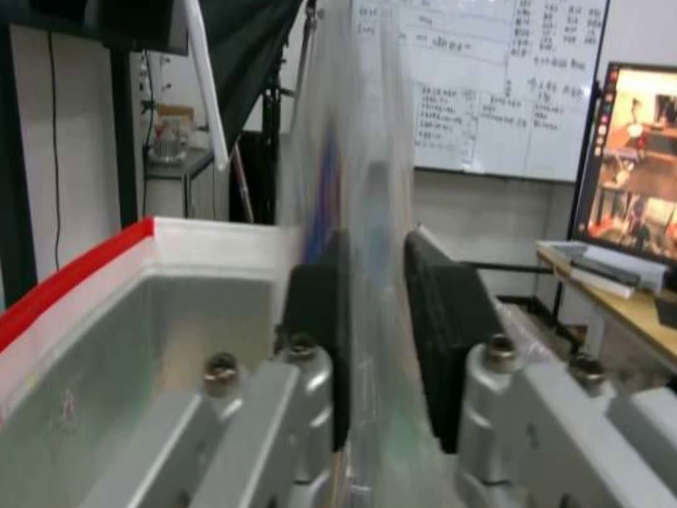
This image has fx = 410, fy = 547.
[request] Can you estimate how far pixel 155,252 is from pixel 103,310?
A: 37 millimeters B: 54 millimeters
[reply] B
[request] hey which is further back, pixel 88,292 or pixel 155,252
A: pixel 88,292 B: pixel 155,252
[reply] B
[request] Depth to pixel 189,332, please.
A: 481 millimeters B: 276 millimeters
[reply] B
